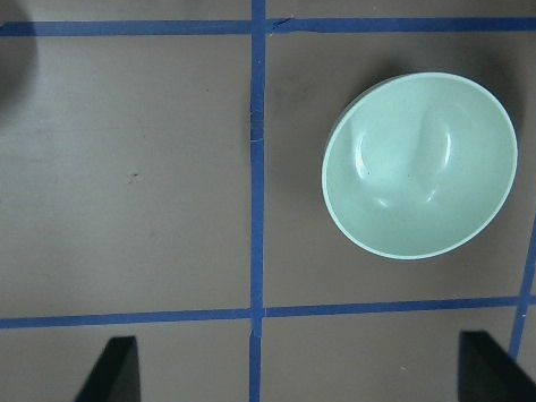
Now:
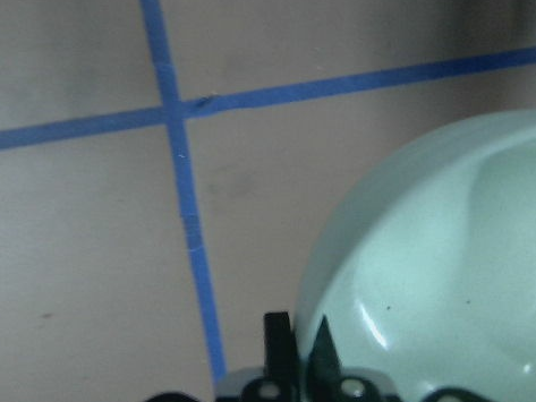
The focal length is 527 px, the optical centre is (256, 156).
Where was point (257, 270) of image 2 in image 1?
[302, 168]
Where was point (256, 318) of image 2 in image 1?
[293, 209]
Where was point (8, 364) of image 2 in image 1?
[101, 210]
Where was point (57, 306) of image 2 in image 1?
[146, 168]
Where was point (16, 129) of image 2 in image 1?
[144, 21]
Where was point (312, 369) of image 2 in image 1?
on the gripper
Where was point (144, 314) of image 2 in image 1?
[209, 188]
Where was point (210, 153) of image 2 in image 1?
[280, 64]
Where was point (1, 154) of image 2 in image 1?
[130, 39]
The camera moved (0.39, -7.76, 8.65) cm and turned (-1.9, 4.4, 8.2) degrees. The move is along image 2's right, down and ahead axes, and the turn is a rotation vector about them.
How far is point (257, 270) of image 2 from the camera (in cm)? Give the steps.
In image 1: (302, 168)
Lens distortion: small
With the camera's turn undone = (302, 168) rotated by (1.9, -4.4, -8.2) degrees = (262, 147)
Shift in y = 147 − 270 = -123 px
Pixels from centre = 147 − 156 = -9 px
Depth = (focal length × move down − pixels from centre × move ahead) / shift = (527 × (-7.76) − (-9) × 8.65) / (-123) = (-4089.52 − (-77.85)) / (-123) = -4011.67 / (-123) = 32.6 cm
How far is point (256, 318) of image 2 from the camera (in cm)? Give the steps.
In image 1: (293, 209)
Lens distortion: small
With the camera's turn undone = (293, 209) rotated by (1.9, -4.4, -8.2) degrees = (258, 188)
Shift in y = 188 − 318 = -130 px
Pixels from centre = 188 − 156 = 32 px
Depth = (focal length × move down − pixels from centre × move ahead) / shift = (527 × (-7.76) − 32 × 8.65) / (-130) = (-4089.52 − 276.8) / (-130) = -4366.32 / (-130) = 33.6 cm
